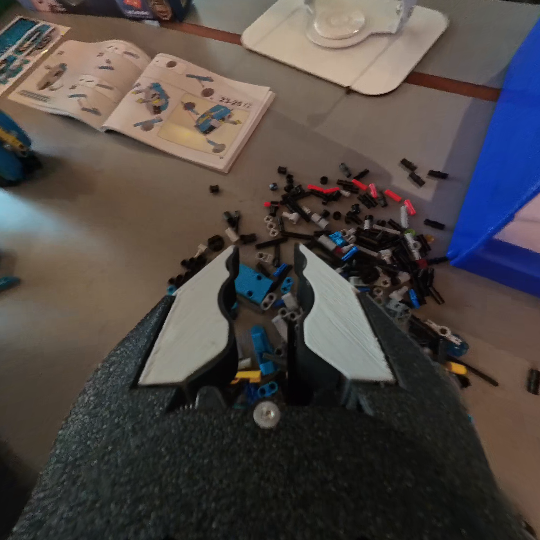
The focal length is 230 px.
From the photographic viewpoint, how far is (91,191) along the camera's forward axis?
25.8 cm

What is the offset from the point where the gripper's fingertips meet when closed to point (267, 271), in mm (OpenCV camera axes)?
(-2, 16, 50)

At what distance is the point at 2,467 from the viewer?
0.554 feet

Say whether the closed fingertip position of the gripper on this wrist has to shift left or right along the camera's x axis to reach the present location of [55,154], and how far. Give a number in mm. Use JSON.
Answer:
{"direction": "left", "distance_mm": 266}

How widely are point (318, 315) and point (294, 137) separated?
237 mm

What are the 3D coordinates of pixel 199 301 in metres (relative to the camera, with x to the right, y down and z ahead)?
(-0.028, 0.013, 0.090)

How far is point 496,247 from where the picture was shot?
0.142m

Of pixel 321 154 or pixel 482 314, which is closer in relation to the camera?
pixel 482 314

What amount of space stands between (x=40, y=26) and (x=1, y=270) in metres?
0.447

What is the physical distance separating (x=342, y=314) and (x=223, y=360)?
0.045m

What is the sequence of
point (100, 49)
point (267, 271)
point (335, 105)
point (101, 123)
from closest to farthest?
point (267, 271), point (335, 105), point (101, 123), point (100, 49)

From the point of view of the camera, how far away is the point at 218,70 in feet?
0.989

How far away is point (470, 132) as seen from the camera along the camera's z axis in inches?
9.13

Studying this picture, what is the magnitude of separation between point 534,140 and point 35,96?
531 millimetres

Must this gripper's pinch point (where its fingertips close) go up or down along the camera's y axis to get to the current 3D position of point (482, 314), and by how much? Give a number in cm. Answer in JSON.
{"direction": "down", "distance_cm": 5.0}

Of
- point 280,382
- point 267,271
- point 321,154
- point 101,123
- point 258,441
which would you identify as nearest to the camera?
point 258,441

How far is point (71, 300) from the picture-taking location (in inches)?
8.56

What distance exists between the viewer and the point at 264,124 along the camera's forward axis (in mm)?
264

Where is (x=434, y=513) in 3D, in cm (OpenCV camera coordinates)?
(2.8, 4.1, 3.8)

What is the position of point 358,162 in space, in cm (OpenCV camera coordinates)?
(9.1, -11.2, 23.5)

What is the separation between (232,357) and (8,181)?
37.7cm

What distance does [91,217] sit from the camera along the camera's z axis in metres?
0.246

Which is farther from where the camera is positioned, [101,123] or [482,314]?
[101,123]

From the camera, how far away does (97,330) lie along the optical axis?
0.674ft

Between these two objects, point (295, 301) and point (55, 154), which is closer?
point (295, 301)

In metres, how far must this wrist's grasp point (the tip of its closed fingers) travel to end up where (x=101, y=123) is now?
0.300

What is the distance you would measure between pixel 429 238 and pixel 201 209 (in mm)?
218
